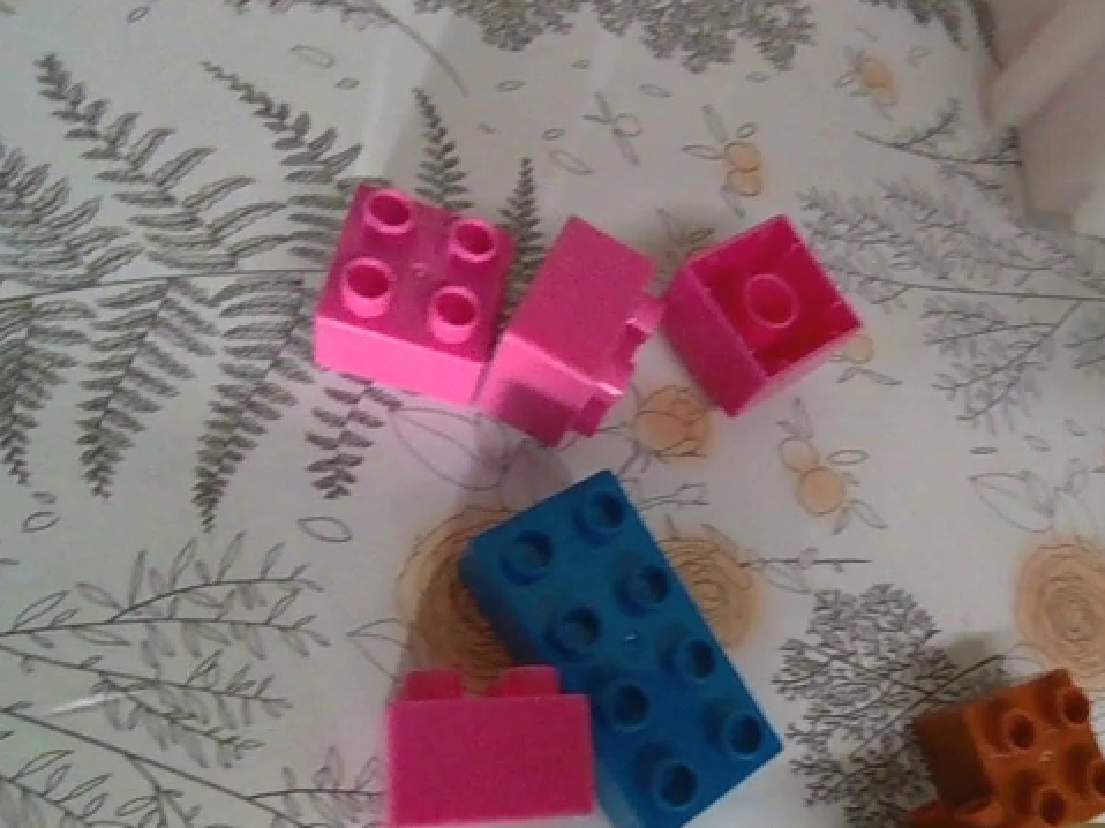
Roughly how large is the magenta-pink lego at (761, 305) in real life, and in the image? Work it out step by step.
Real size ≈ 3.6 cm
Edges: (683, 358), (820, 267)
Size in pixels = √((820 − 683)² + (358 − 267)²) = 164 px
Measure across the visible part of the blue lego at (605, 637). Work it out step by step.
Real size ≈ 6.2 cm
Edges: (528, 513), (709, 805)
Size in pixels = √((709 − 528)² + (805 − 513)²) = 344 px
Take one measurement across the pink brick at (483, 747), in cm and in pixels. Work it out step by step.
Real size ≈ 3.2 cm
Edges: (386, 750), (591, 745)
Size in pixels = √((591 − 386)² + (750 − 745)²) = 205 px
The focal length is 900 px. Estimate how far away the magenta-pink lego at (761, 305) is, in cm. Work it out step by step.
Depth = focal length × real size / size in pixels = 900 × 3.6 / 164 = 19.8 cm
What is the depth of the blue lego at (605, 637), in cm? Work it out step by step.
Depth = focal length × real size / size in pixels = 900 × 6.2 / 344 = 16.2 cm
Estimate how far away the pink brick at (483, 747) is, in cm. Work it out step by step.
Depth = focal length × real size / size in pixels = 900 × 3.2 / 205 = 14.0 cm
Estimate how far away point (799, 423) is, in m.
0.216
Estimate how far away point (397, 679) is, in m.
0.167
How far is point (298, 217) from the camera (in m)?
0.186
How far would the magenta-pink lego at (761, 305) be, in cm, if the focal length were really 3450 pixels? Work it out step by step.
Depth = focal length × real size / size in pixels = 3450 × 3.6 / 164 = 75.7 cm
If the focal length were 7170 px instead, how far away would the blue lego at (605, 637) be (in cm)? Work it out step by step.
Depth = focal length × real size / size in pixels = 7170 × 6.2 / 344 = 129.2 cm
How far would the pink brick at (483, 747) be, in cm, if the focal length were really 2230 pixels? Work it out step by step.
Depth = focal length × real size / size in pixels = 2230 × 3.2 / 205 = 34.8 cm
